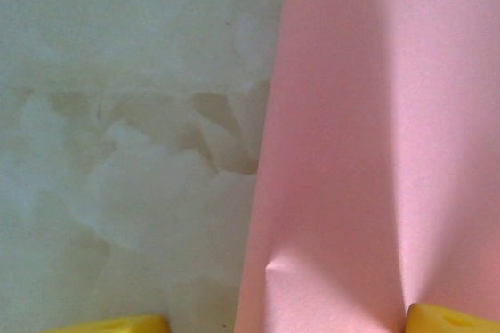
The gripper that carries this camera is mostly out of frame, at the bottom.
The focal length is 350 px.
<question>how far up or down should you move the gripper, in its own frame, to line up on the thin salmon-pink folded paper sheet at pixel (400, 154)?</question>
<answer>0.041 meters up</answer>
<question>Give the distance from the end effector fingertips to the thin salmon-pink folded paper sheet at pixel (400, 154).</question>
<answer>0.054 meters</answer>
